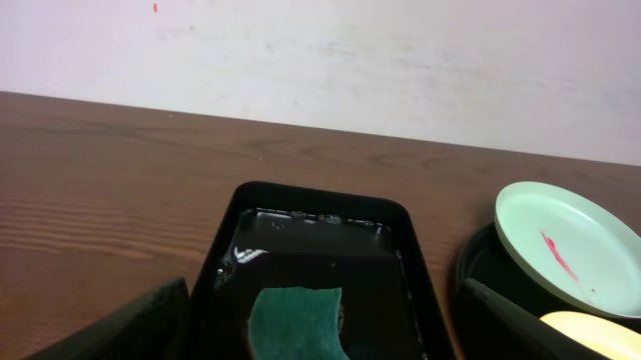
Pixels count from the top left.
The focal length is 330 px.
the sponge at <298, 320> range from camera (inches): 10.1
